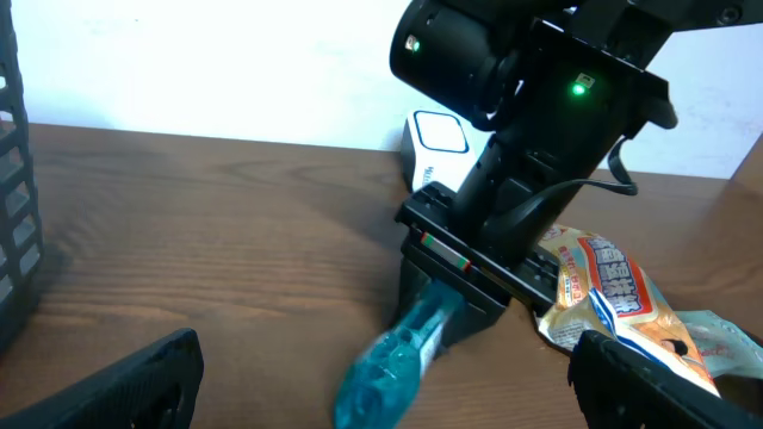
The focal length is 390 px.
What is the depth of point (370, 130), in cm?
62.1
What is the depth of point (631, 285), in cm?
34.7
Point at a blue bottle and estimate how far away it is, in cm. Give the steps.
Location: (385, 374)
Edges: (372, 346), (424, 373)
Size in pixels = √((424 - 372)² + (373 - 346)²) = 59 px
Physical size ≈ 3.4 cm
Distance = focal length · physical size / size in pixels = 390 · 3.4 / 59 = 22.5 cm
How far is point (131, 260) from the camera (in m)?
0.336
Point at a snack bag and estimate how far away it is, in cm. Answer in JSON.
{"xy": [610, 302], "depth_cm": 33.5}
